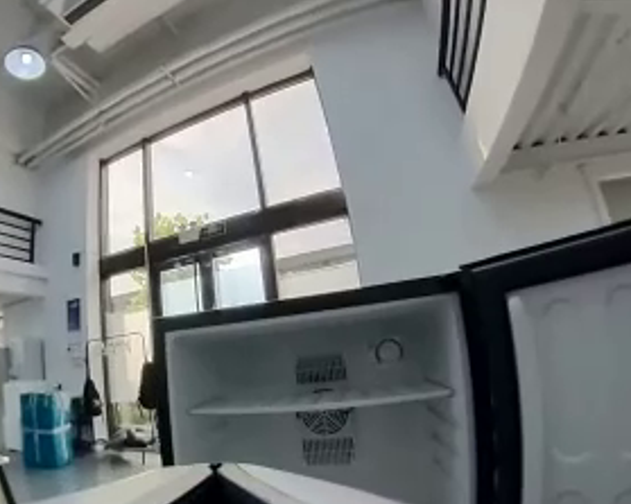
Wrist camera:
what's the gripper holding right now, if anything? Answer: nothing that i can see
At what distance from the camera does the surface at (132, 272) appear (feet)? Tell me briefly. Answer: About 13.5ft from the camera.
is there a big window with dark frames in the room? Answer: yes, there's a tall window with dark frames on the back wall.
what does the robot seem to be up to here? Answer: it seems to be putting something in or taking something out of a small fridge, though no item is in view.
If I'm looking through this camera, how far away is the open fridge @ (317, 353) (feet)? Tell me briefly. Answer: Around 2.0ft.
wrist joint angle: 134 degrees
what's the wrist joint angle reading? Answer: 134 degrees
